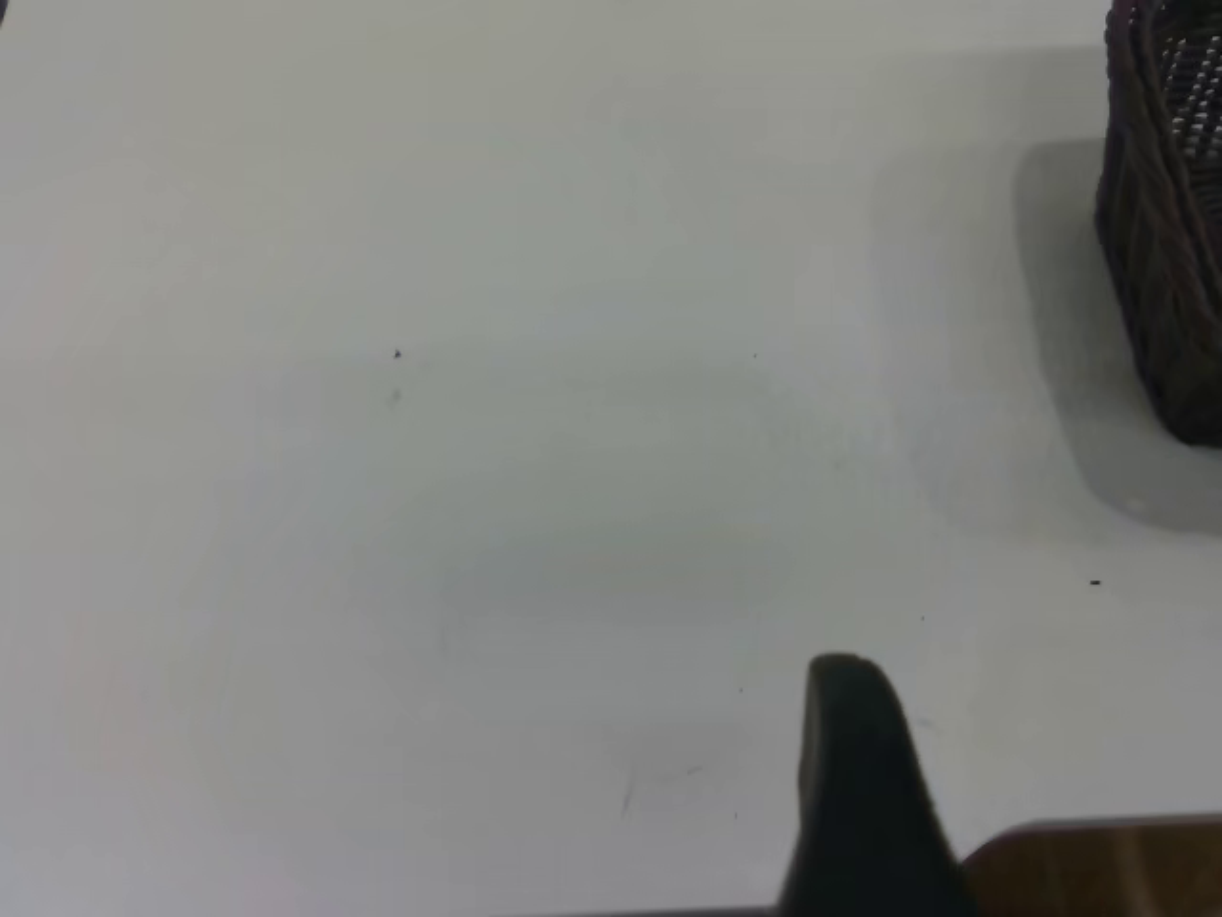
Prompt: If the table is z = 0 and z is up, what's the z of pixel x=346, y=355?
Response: 0.0 inches

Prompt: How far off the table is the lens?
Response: 16.9 inches

